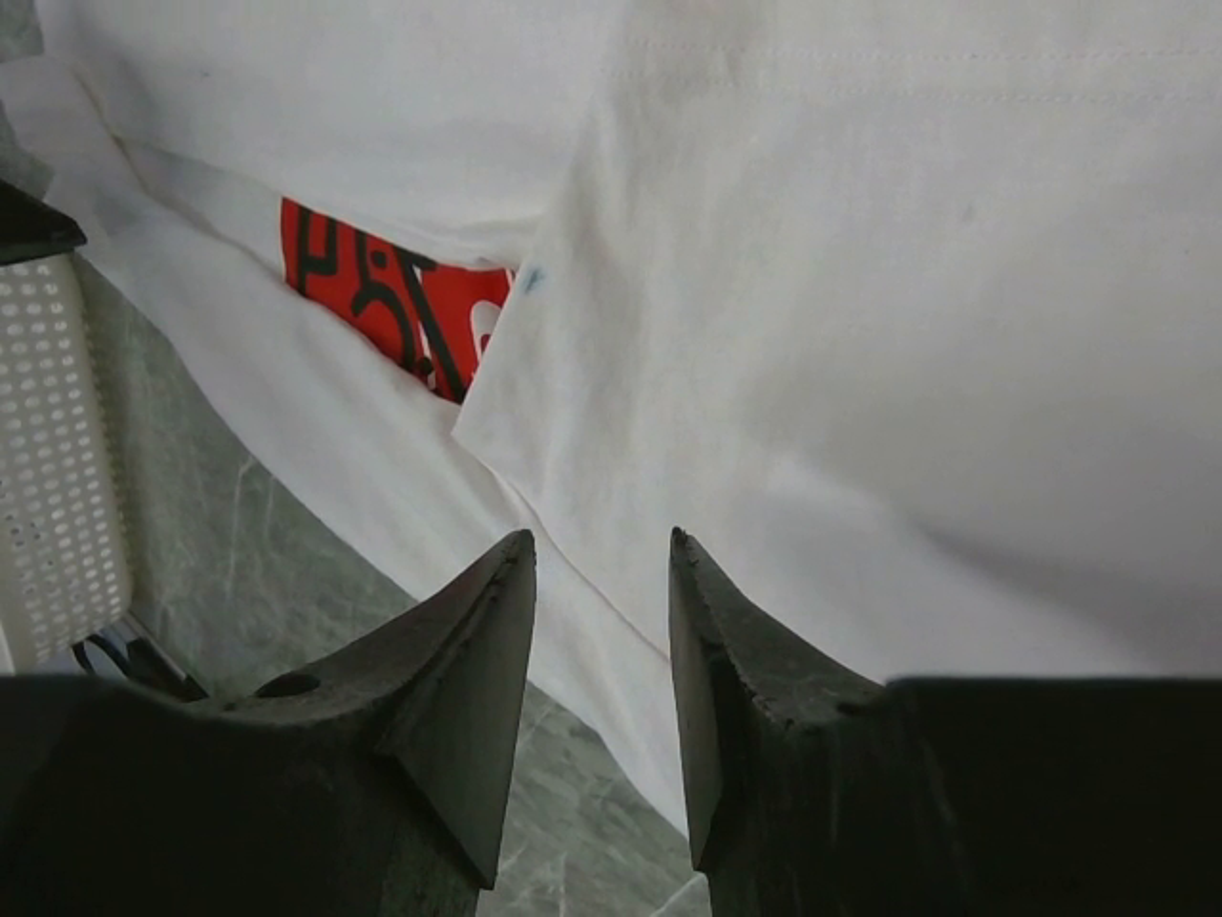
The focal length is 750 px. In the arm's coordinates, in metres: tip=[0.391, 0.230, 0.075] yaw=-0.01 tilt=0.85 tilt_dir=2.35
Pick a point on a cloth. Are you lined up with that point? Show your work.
Cloth: pixel (871, 316)
Going straight down, the gripper lands at: (753, 471)
Offset right in the image ≈ 0.028 m
Offset up in the image ≈ 0.042 m
Image right, in the arm's axes = (cos(yaw), sin(yaw)) = (cos(-0.01), sin(-0.01)) = (1.000, -0.010)
Image up, in the arm's axes = (-sin(yaw), cos(yaw)) = (0.010, 1.000)
Move = offset right · image right + offset up · image up = 0.028 · (1.000, -0.010) + 0.042 · (0.010, 1.000) = (0.028, 0.042) m
Target = tip + move = (0.391, 0.230) + (0.028, 0.042) = (0.419, 0.272) m
Length of the move = √(0.028² + 0.042²) = 0.050 m
Lined up (within 0.02 m)? 0.050 ≥ 0.02, so no
